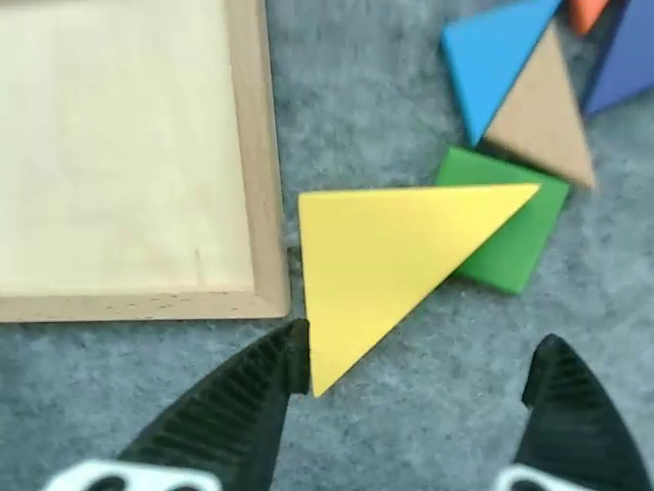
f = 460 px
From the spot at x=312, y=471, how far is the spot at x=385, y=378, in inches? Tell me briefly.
1.8 inches or so.
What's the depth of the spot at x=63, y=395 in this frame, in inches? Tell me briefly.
Roughly 6.9 inches.
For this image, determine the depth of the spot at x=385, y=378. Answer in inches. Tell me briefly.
About 6.0 inches.
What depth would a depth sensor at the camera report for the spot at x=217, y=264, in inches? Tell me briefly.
That's 6.1 inches.
